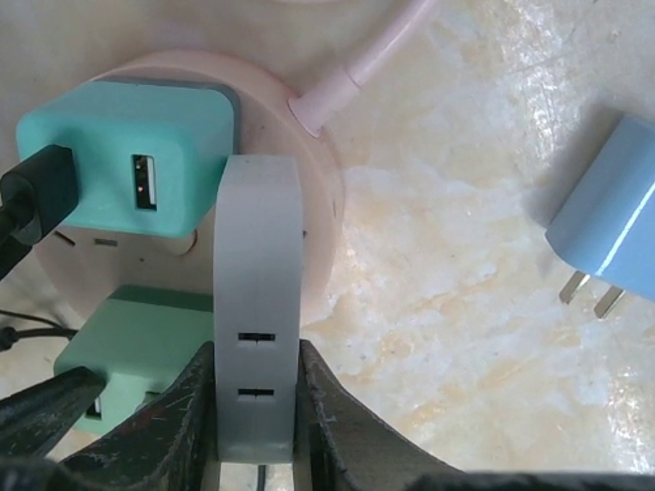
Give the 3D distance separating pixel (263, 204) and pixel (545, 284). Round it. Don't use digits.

thirteen centimetres

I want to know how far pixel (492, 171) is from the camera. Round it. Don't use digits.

nineteen centimetres

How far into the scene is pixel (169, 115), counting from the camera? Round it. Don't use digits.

twelve centimetres

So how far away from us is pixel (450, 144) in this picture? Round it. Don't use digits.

eighteen centimetres

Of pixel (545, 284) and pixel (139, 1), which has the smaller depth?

pixel (139, 1)

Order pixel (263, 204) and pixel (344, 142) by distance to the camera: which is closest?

pixel (263, 204)

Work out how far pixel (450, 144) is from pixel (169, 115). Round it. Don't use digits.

ten centimetres

